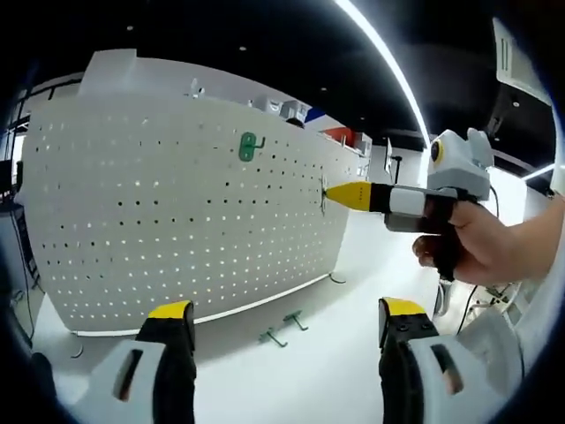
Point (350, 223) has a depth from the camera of fifty-one inches.
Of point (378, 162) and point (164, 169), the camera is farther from point (378, 162).
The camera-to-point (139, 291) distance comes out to eight inches.
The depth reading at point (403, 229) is six inches.
